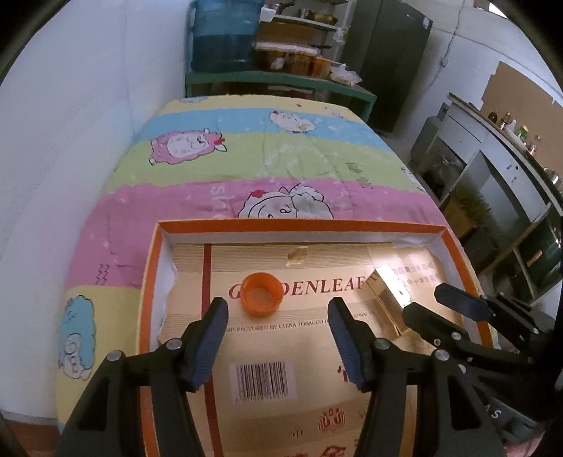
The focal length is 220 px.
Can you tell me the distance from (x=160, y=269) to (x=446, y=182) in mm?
1550

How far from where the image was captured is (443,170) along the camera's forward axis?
1.058 metres

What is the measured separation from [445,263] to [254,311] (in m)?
0.222

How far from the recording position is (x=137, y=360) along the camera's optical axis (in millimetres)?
65

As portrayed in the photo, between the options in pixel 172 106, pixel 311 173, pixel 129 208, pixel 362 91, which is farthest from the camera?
pixel 362 91

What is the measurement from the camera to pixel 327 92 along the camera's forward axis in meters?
1.713

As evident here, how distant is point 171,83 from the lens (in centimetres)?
43.4

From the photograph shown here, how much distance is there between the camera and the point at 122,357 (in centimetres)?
6.0

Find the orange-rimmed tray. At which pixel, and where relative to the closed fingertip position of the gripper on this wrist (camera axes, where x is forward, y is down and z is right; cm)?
(299, 223), offset (3.8, -5.1, 1.6)

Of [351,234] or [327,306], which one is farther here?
[351,234]

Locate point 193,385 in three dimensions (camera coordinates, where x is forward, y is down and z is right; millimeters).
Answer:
(61, 50, -31)

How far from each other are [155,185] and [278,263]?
0.553 ft

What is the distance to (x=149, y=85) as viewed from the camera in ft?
1.001

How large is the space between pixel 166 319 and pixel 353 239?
17.2 cm

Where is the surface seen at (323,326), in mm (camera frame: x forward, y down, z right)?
(148, 59, 33)

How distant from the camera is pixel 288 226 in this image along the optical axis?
0.169 m

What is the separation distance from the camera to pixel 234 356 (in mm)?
127

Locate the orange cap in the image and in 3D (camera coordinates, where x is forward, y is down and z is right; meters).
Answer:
(262,294), at (0.152, 0.035, -0.012)

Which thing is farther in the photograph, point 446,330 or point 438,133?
point 438,133
